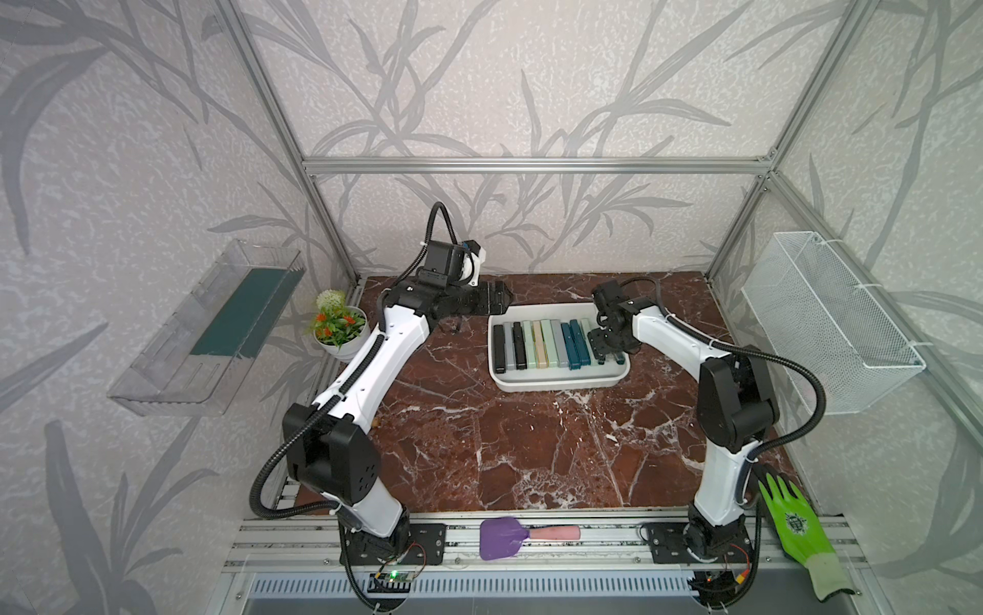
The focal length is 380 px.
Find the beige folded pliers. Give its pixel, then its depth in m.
(541, 360), 0.991 m
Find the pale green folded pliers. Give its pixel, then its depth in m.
(547, 326), 1.060 m
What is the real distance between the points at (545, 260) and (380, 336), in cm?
79.8
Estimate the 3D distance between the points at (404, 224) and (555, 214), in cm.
44.9
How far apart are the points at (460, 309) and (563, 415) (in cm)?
42.0
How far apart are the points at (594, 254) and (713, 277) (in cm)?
40.9
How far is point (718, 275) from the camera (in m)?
1.24
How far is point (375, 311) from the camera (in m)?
1.14
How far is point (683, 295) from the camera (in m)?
1.19
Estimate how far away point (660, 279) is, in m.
1.23
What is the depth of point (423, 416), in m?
0.93
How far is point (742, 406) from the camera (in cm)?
52.8
